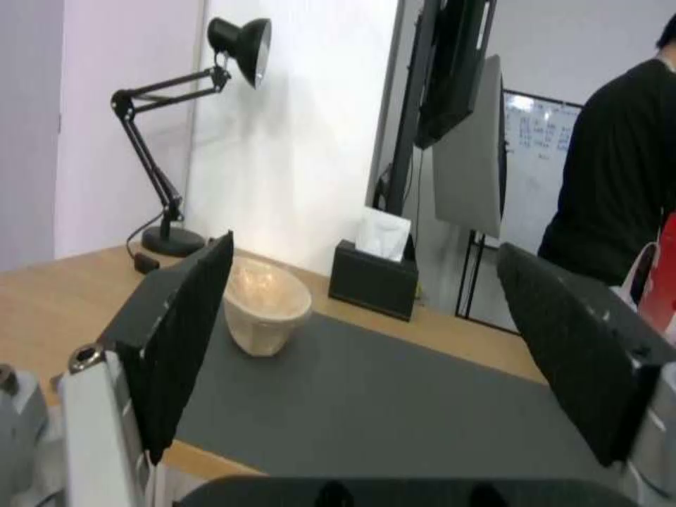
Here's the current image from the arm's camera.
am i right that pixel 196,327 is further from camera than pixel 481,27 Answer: Nope.
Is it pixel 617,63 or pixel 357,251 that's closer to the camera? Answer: Pixel 357,251.
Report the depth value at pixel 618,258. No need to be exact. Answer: Around 1169 millimetres.
